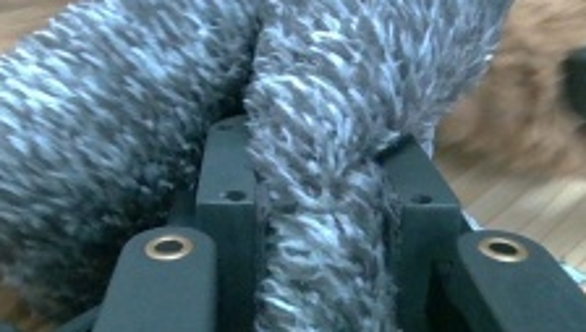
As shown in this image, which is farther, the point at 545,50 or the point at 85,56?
the point at 545,50

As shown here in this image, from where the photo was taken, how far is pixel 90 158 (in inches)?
3.71

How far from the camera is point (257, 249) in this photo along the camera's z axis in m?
0.08

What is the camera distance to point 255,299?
0.08m

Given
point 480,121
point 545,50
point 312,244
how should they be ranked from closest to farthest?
point 312,244, point 545,50, point 480,121

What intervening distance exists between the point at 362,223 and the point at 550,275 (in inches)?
1.03

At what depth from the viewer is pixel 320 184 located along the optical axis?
0.09 metres

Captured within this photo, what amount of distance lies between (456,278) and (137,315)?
39 millimetres

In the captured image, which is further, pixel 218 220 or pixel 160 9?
pixel 160 9

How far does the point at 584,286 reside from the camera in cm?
19.2

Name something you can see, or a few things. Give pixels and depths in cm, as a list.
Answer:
- small grey sock (291,56): 9.0 cm

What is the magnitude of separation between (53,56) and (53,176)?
0.02 metres

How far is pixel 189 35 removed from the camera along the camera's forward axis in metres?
0.10

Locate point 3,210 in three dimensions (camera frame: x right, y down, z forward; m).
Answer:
(-0.047, 0.007, 0.091)

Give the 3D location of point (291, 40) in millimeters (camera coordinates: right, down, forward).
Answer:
(0, -20, 91)

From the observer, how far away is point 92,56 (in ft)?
0.32

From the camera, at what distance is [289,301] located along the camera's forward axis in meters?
0.08

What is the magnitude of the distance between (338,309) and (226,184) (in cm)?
2.4
